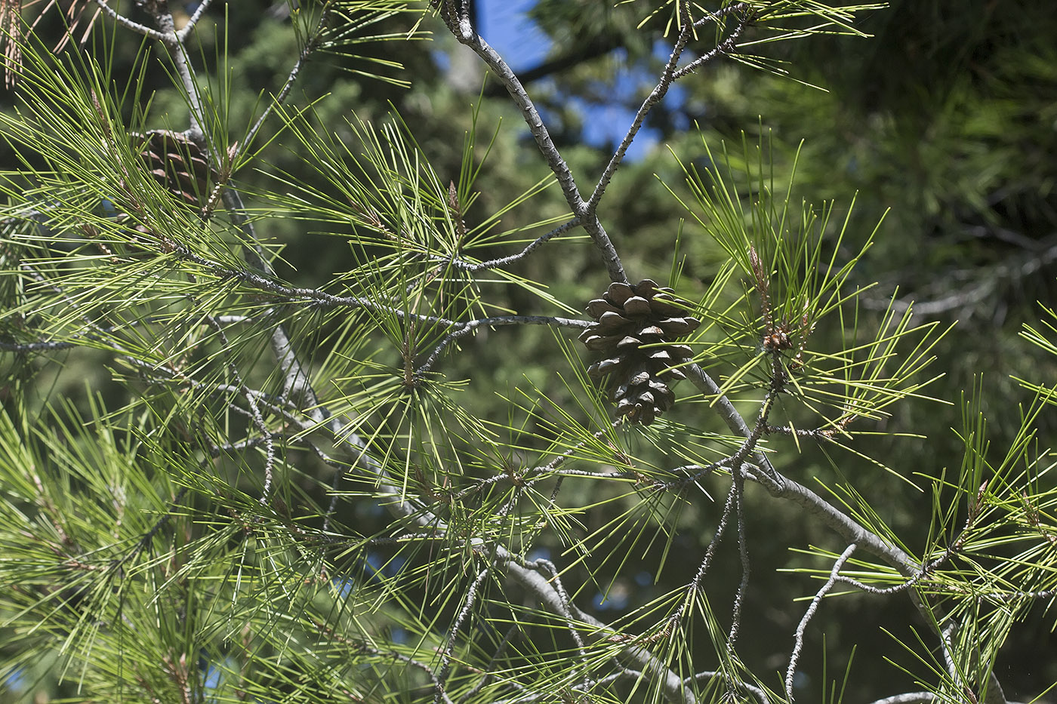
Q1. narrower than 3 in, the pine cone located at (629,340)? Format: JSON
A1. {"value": true}

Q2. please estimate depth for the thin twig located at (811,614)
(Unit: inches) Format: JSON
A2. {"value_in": 25.2}

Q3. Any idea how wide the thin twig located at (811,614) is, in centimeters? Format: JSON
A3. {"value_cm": 0.4}

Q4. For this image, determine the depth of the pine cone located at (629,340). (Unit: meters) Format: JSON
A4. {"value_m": 0.600}

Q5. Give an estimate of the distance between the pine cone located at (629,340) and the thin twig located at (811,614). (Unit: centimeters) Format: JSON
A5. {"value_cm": 20.9}

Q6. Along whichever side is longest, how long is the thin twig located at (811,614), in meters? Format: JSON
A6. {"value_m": 0.103}

